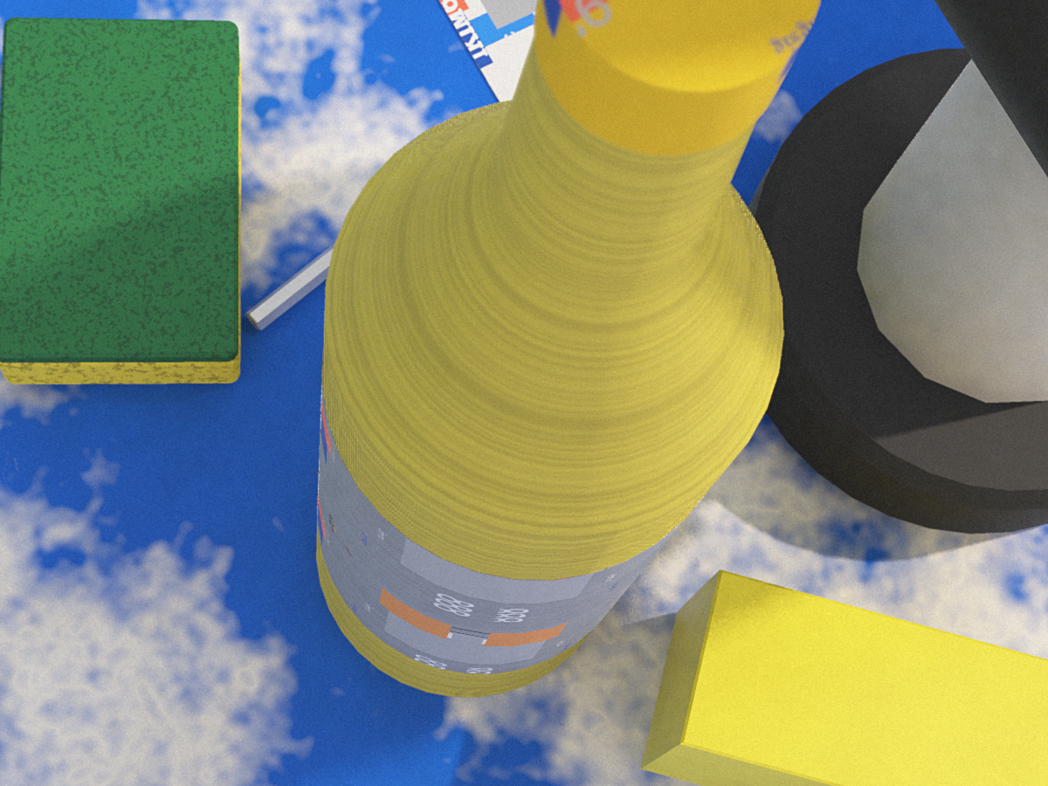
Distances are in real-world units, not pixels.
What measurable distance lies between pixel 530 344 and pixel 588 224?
1.37 inches

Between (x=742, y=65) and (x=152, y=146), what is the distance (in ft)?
1.013

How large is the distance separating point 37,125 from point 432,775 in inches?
7.47

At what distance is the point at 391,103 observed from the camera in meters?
0.534

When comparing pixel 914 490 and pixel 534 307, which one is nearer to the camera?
pixel 534 307

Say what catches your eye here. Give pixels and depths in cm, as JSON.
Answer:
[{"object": "sponge", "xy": [120, 201], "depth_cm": 49.1}]

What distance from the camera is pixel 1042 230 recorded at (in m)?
0.404

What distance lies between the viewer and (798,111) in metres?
0.546

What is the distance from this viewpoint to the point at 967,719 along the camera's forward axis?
44.6cm

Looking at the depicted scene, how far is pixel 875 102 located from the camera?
0.510 m

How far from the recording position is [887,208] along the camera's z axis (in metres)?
0.475

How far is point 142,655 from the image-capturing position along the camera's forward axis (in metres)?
0.484

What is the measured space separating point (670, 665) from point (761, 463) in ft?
0.205

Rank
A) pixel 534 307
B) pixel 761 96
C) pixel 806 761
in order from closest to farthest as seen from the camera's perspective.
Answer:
pixel 761 96, pixel 534 307, pixel 806 761

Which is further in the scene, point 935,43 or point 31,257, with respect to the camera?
point 935,43

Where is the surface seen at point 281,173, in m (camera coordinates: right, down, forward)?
(-0.064, -0.058, 0.524)

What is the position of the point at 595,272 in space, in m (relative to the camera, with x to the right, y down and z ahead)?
(0.009, -0.016, 0.262)

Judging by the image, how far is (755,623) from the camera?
447 mm
